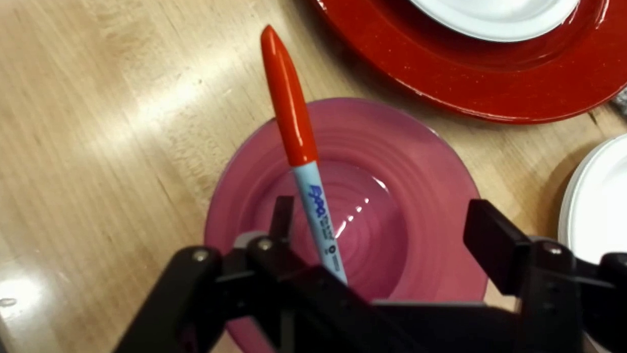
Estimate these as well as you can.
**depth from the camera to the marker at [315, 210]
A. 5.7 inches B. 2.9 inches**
A. 5.7 inches

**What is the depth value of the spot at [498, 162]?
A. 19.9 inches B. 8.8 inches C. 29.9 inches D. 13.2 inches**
B. 8.8 inches

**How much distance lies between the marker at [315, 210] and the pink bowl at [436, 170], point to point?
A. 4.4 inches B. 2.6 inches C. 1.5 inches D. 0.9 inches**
B. 2.6 inches

